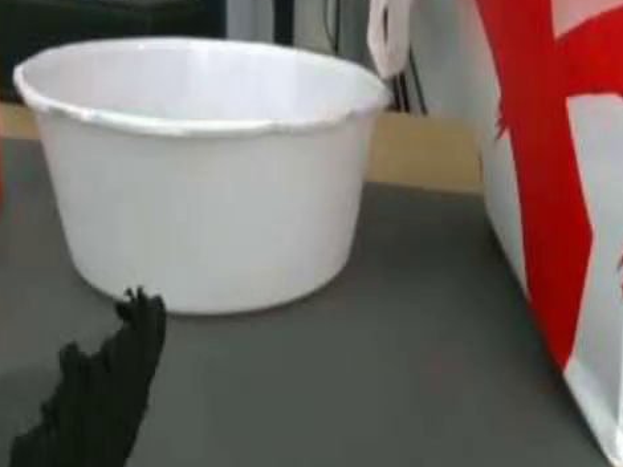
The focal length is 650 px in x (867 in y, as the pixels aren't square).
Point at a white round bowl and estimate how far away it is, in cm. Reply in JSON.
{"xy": [207, 162], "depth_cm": 34.0}
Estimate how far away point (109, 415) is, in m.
0.100
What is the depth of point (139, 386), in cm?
11.0
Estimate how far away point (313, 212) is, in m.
0.387
